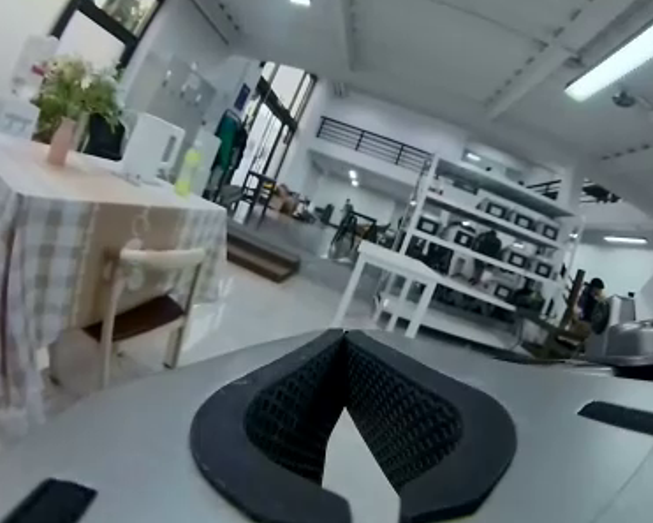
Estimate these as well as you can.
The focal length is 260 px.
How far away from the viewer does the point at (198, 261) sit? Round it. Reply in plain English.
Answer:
The depth at the point at (198, 261) is 0.8 m.
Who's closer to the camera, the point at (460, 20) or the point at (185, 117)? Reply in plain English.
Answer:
Between the point at (460, 20) and the point at (185, 117), the one more in the foreground is the point at (460, 20).
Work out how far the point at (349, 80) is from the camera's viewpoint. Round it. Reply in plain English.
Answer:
The depth at the point at (349, 80) is 2.9 m.
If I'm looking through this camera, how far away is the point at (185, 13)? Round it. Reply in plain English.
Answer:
The picture puts the point at (185, 13) at a depth of 2.1 m.
